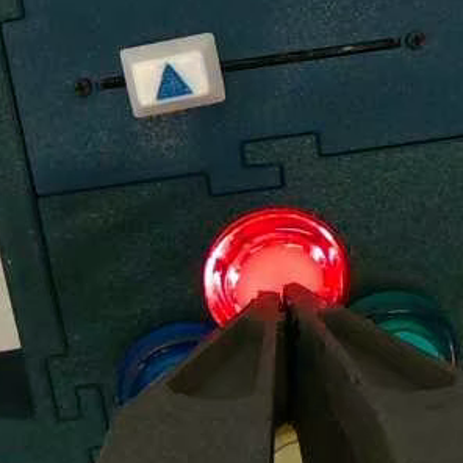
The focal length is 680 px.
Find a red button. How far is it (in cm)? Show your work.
Location: (277, 258)
Opposite edges: (202, 273), (345, 249)
Size in pixels = sqrt((345 - 202)^2 + (273 - 249)^2) = 145 px
True size ≈ 3.3 cm
Depth = focal length * true size / size in pixels = 680 * 3.3 / 145 = 15.5 cm
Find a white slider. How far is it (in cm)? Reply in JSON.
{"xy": [172, 75], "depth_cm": 12.8}
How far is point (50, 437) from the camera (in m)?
0.16
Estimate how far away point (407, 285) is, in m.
0.16
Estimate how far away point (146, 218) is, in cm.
15.1
